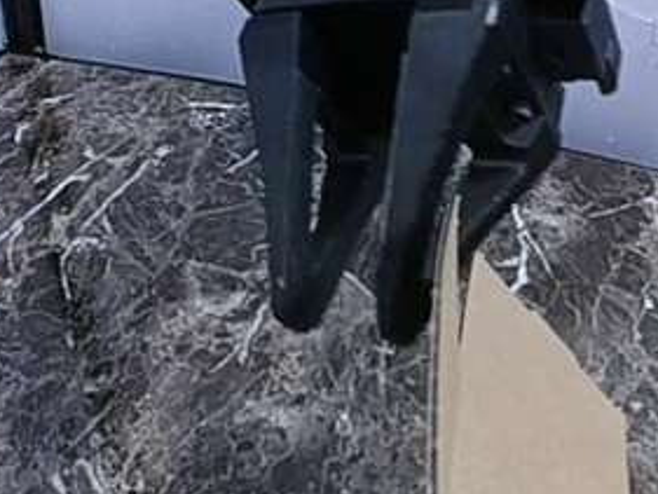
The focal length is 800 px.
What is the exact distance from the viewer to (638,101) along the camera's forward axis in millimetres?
644

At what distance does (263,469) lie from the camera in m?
0.39

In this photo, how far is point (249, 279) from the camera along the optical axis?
19.26 inches

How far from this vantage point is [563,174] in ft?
1.93

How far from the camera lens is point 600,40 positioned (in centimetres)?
20.6

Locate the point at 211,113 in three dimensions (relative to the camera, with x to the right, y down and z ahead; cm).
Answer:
(-9.4, -10.6, 63.1)

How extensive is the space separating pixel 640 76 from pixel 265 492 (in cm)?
46.6

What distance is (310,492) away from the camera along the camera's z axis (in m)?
0.38

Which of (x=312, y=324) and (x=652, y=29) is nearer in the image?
(x=312, y=324)

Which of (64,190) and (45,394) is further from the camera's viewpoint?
(64,190)

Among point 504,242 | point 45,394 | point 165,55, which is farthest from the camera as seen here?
point 165,55

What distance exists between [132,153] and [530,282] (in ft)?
0.99

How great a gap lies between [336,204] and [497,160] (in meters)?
0.05

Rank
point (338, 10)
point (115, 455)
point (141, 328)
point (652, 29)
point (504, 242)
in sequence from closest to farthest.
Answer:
point (338, 10) < point (115, 455) < point (141, 328) < point (504, 242) < point (652, 29)

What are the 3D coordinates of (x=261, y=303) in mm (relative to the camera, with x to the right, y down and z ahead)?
(-40, 33, 475)

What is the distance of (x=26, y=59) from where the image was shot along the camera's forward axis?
693mm

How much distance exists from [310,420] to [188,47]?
0.44 metres

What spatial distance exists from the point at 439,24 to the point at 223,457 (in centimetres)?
27.8

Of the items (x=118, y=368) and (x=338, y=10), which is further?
(x=118, y=368)

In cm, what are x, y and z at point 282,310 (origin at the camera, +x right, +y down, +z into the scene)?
(-1.2, 1.6, 20.1)

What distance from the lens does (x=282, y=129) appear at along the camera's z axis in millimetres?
198

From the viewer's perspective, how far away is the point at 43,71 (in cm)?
67.6

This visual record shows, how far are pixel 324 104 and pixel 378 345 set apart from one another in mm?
263
